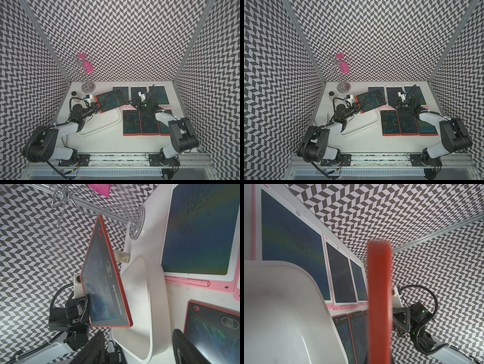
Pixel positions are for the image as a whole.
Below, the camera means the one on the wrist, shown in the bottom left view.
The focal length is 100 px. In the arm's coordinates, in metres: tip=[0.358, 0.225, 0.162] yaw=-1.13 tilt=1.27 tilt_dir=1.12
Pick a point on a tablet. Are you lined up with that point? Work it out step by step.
Tablet: at (104, 285)
Spot straight below the gripper: (130, 334)
Error right in the picture ≈ -0.051 m
Error up in the picture ≈ 0.055 m
Picture right, in the arm's axes = (cos(yaw), sin(yaw)) = (cos(-1.13), sin(-1.13)) = (0.427, -0.904)
Picture up, in the arm's axes = (-sin(yaw), cos(yaw)) = (0.904, 0.427)
Move = error right × picture right + error up × picture up = -0.051 × (0.427, -0.904) + 0.055 × (0.904, 0.427) = (0.028, 0.070) m
New position = tip + move = (0.358, 0.225) + (0.028, 0.070) = (0.386, 0.295) m
Length of the move = √(0.028² + 0.070²) = 0.075 m
Lined up (within 0.02 m)? 0.075 ≥ 0.02, so no
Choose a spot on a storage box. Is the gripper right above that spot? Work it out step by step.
Storage box: at (157, 308)
Spot straight below the gripper: (130, 334)
Error right in the picture ≈ -0.081 m (as if seen from straight overhead; perspective puts the point's pixel right of the landing spot)
Error up in the picture ≈ 0.032 m
Picture right, in the arm's axes = (cos(yaw), sin(yaw)) = (cos(-1.13), sin(-1.13)) = (0.427, -0.904)
Picture up, in the arm's axes = (-sin(yaw), cos(yaw)) = (0.904, 0.427)
Move = error right × picture right + error up × picture up = -0.081 × (0.427, -0.904) + 0.032 × (0.904, 0.427) = (-0.006, 0.087) m
New position = tip + move = (0.358, 0.225) + (-0.006, 0.087) = (0.352, 0.312) m
Length of the move = √((-0.006)² + 0.087²) = 0.087 m
Lined up (within 0.02 m)? 0.087 ≥ 0.02, so no
